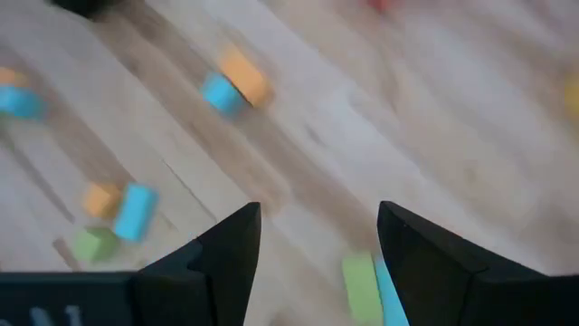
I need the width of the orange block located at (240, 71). It measures about 2.9 centimeters.
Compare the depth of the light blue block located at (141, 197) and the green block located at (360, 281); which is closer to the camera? The green block, by the look of it.
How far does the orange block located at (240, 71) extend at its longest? I make the orange block located at (240, 71) about 6.3 centimeters.
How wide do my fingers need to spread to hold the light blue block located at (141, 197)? About 3.6 centimeters, judging by the image.
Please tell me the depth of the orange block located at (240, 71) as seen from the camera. Depth: 31.6 centimeters.
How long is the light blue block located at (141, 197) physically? Roughly 6.5 centimeters.
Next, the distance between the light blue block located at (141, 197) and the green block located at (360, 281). Looks like 25.6 centimeters.
